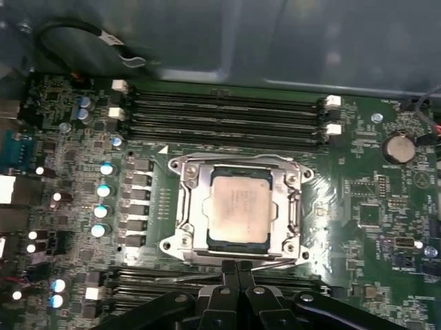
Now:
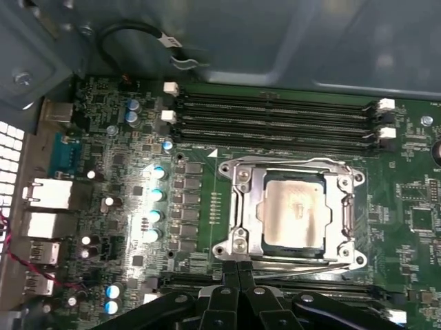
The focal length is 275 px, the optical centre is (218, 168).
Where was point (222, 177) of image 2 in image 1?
[172, 173]
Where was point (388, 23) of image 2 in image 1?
[314, 20]
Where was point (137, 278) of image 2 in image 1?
[86, 272]
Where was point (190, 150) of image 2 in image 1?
[141, 147]
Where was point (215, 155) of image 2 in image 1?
[165, 152]
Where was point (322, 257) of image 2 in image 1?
[266, 252]
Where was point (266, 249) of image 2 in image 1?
[211, 244]
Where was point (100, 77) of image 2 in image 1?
[53, 75]
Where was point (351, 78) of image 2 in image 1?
[298, 75]
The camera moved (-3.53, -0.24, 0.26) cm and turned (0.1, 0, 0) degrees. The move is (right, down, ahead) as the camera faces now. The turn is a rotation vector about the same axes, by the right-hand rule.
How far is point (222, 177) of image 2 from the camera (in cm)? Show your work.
Same point in image 1: (172, 173)
Lens distortion: small
With the camera's turn undone = (172, 173) rotated by (-0.1, 0, 0) degrees = (172, 173)
Parallax in x = 172 - 222 = -50 px
Pixels from centre = 172 - 218 = -46 px
Depth = (focal length * move right - pixels from centre * move ahead) / parallax = (275 * (-3.53) - (-46) * 0.26) / (-50) = (-970.75 - (-11.96)) / (-50) = -958.79 / (-50) = 19.2 cm
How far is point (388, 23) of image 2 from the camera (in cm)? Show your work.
Same point in image 1: (314, 20)
Lens distortion: small
With the camera's turn undone = (314, 20) rotated by (-0.1, 0, 0) degrees = (314, 21)
Parallax in x = 314 - 388 = -74 px
Pixels from centre = 314 - 218 = 96 px
Depth = (focal length * move right - pixels from centre * move ahead) / parallax = (275 * (-3.53) - 96 * 0.26) / (-74) = (-970.75 - 24.96) / (-74) = -995.71 / (-74) = 13.5 cm
